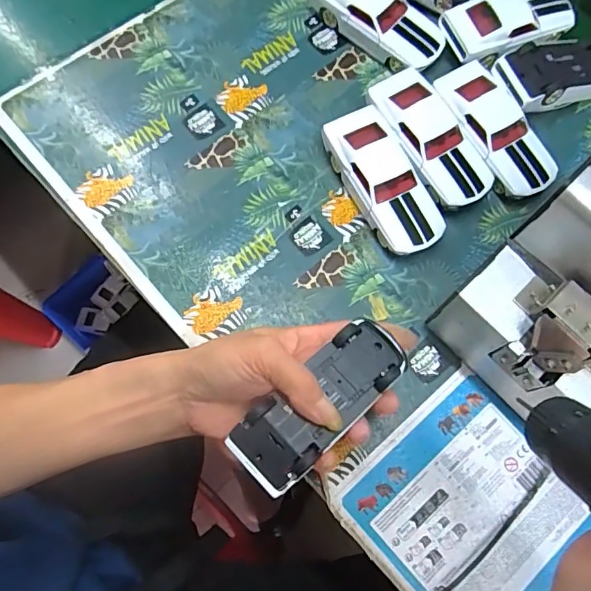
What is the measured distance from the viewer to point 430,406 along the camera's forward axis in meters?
0.373

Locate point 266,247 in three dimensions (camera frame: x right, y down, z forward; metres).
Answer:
(-0.023, -0.039, 0.415)

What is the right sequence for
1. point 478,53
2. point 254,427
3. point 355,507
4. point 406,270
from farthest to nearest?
point 478,53 > point 406,270 > point 355,507 > point 254,427

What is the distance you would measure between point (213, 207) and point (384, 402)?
0.720 feet

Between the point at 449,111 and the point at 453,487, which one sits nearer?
the point at 453,487

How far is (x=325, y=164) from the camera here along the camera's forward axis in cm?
44.0

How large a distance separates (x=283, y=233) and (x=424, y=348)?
151 mm

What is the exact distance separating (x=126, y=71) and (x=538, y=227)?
1.250ft

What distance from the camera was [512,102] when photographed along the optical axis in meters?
0.422

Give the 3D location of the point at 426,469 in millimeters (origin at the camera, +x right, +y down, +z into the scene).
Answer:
(99, 132, 357)

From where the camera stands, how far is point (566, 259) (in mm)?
313

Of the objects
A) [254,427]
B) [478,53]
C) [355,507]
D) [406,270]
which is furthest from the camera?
[478,53]

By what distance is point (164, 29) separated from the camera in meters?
0.488

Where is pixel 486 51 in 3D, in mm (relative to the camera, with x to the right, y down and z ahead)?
(173, -220, 452)

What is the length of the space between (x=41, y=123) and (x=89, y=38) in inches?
3.78

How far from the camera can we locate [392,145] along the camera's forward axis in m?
0.406

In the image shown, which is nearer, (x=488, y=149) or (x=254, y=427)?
(x=254, y=427)

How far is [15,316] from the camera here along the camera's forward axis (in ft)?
3.465

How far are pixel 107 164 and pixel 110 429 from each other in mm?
229

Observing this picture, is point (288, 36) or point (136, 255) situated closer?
point (136, 255)

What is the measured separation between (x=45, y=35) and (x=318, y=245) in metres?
0.322

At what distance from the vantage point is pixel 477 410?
372 mm

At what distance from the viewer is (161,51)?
47.5 centimetres
